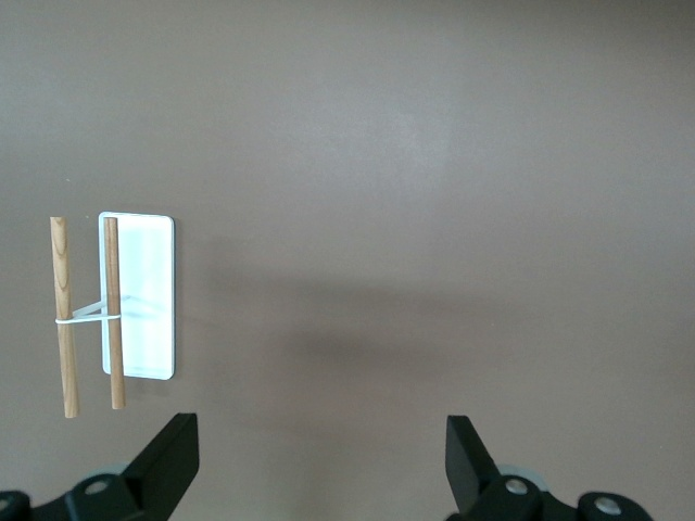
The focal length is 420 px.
**What is the depth value of the spot at (677, 503) in cm?**
59.4

**Check if the spot at (98, 396) is closer to camera than the spot at (493, 481). Write 1 for yes and 0 for no.**
0

**Could you estimate how far the spot at (72, 125) is from the camera in cm?**
57.6

